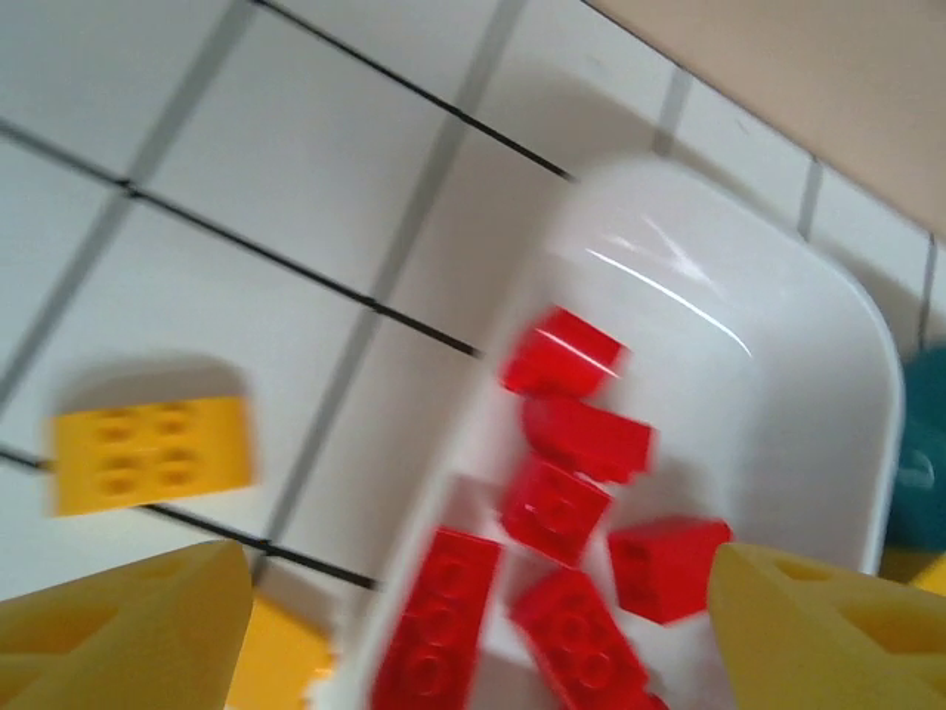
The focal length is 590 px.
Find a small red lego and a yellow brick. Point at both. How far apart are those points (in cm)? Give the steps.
Small red lego: at (553, 509), depth ≈ 21.9 cm
Yellow brick: at (142, 454), depth ≈ 18.4 cm
Difference across the image ≈ 13.7 cm
Depth difference = 21.9 - 18.4 = 3.5 cm
Straight-line distance = √(difference across the image² + depth difference²) = √(13.7² + 3.5²) = 14.1 cm
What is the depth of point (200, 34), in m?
0.232
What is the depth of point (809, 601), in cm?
7.1
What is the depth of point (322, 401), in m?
0.224
